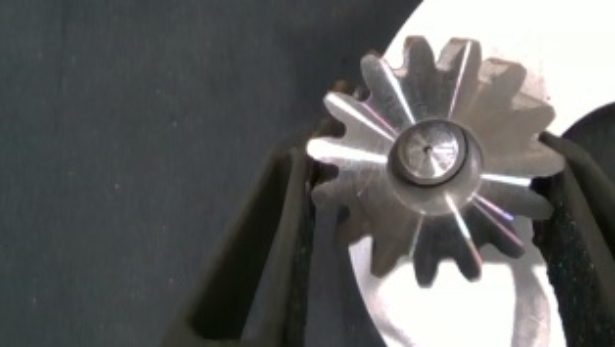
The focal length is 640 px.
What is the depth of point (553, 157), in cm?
10.9
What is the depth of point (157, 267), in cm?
16.0
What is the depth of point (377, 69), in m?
0.11
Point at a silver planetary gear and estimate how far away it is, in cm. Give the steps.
Pixel: (439, 157)
Edges: (419, 39), (446, 256)
Apparent size = sqrt((446 - 419)**2 + (256 - 39)**2) = 219 px
Actual size ~ 3.8 cm
Distance from the camera = focal length * actual size / apparent size = 640 * 3.8 / 219 = 11.1 cm
